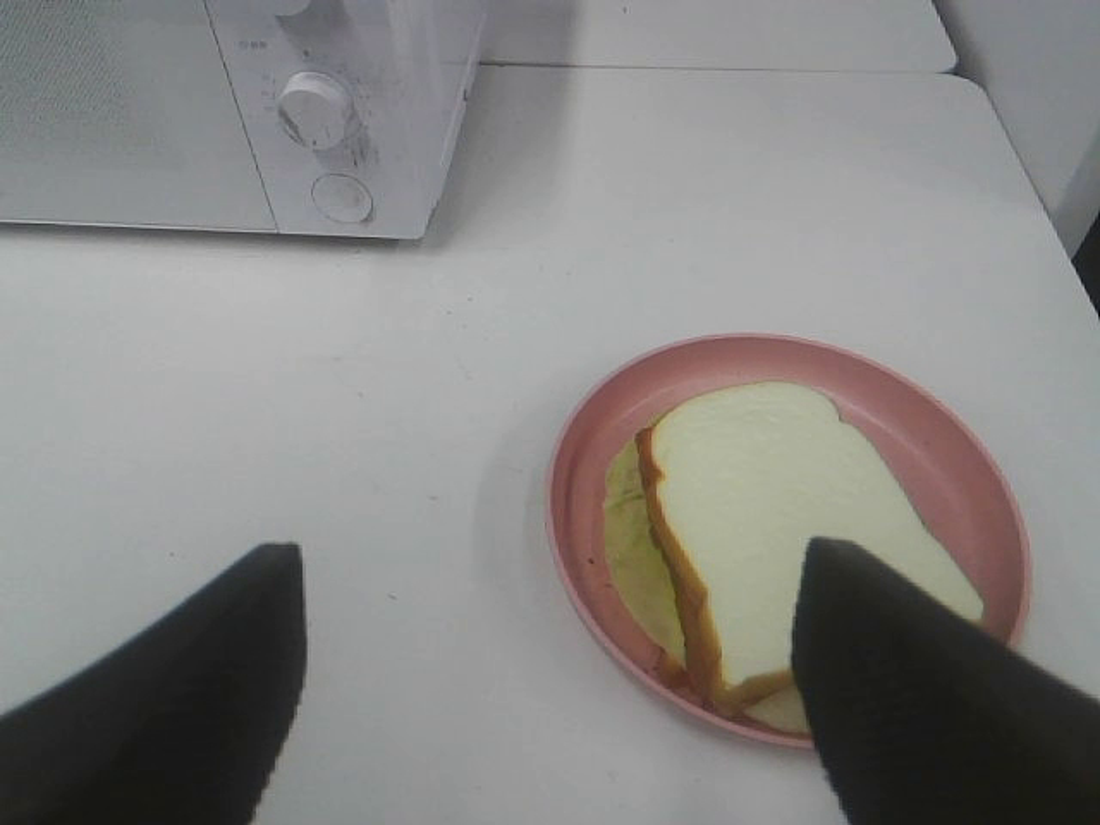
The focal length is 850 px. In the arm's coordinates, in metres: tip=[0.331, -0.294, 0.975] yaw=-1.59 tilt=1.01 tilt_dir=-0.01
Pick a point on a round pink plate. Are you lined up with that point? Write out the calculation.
Round pink plate: pixel (592, 430)
Spot straight below the gripper: below the image
Offset right in the image ~ 0.024 m
Offset up in the image ~ 0.187 m
Image right, in the arm's axes = (cos(yaw), sin(yaw)) = (cos(-1.59), sin(-1.59)) = (-0.019, -1.000)
Image up, in the arm's axes = (-sin(yaw), cos(yaw)) = (1.000, -0.019)
Move = offset right * image right + offset up * image up = 0.024 * (-0.019, -1.000) + 0.187 * (1.000, -0.019) = (0.187, -0.028) m
Target = tip + move = (0.331, -0.294) + (0.187, -0.028) = (0.518, -0.322) m
Length of the move = sqrt(0.187**2 + (-0.028)**2) = 0.189 m
Lined up (within 0.02 m)? 0.189 >= 0.02, so no
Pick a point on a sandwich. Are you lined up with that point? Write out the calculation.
Sandwich: pixel (781, 525)
Spot straight below the gripper: below the image
Offset right in the image ~ 0.096 m
Offset up in the image ~ 0.114 m
Image right, in the arm's axes = (cos(yaw), sin(yaw)) = (cos(-1.59), sin(-1.59)) = (-0.019, -1.000)
Image up, in the arm's axes = (-sin(yaw), cos(yaw)) = (1.000, -0.019)
Move = offset right * image right + offset up * image up = 0.096 * (-0.019, -1.000) + 0.114 * (1.000, -0.019) = (0.112, -0.098) m
Target = tip + move = (0.331, -0.294) + (0.112, -0.098) = (0.443, -0.392) m
Length of the move = sqrt(0.112**2 + (-0.098)**2) = 0.149 m
Lined up (within 0.02 m)? 0.149 >= 0.02, so no
